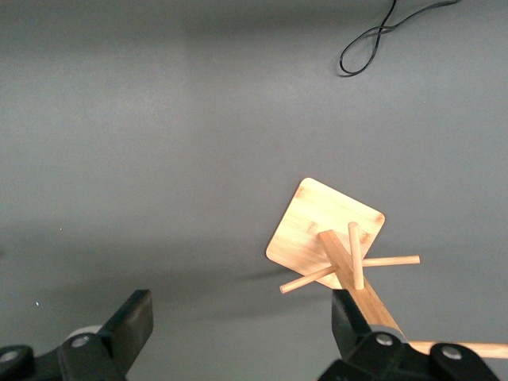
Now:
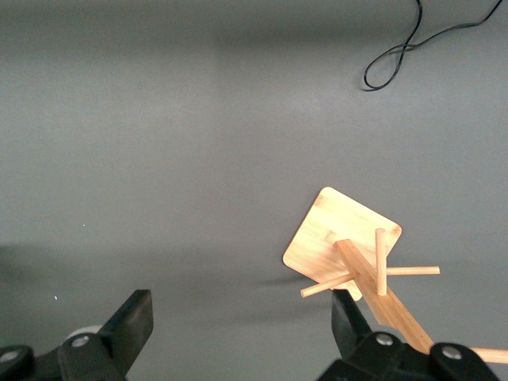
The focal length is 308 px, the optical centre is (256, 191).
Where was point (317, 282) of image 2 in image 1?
[301, 275]
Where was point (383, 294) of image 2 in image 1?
[361, 288]
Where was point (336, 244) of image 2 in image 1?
[319, 235]
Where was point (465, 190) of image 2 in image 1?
[447, 174]
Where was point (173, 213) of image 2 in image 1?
[151, 212]
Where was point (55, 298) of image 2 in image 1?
[37, 303]
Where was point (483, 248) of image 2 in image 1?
[467, 232]
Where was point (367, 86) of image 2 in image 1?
[344, 72]
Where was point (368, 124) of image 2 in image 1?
[347, 111]
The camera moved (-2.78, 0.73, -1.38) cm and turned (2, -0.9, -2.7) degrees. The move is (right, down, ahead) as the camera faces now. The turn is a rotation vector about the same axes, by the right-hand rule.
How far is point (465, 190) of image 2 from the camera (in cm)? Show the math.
In image 1: (447, 174)
Lens distortion: small
Without the rotation = (447, 174) rotated by (-2, 0.9, 2.7) degrees = (454, 194)
Disparity in x = 454 - 465 = -11 px
Pixels from centre = 454 - 256 = 198 px
Depth = (focal length * move right - pixels from centre * move ahead) / disparity = (308 * (-2.78) - 198 * (-1.38)) / (-11) = (-856.24 - (-273.24)) / (-11) = -583 / (-11) = 53.0 cm
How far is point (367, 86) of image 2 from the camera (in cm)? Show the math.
In image 1: (344, 72)
Lens distortion: small
Without the rotation = (344, 72) rotated by (-2, 0.9, 2.7) degrees = (353, 88)
Disparity in x = 353 - 367 = -14 px
Pixels from centre = 353 - 256 = 97 px
Depth = (focal length * move right - pixels from centre * move ahead) / disparity = (308 * (-2.78) - 97 * (-1.38)) / (-14) = (-856.24 - (-133.86)) / (-14) = -722.38 / (-14) = 51.6 cm
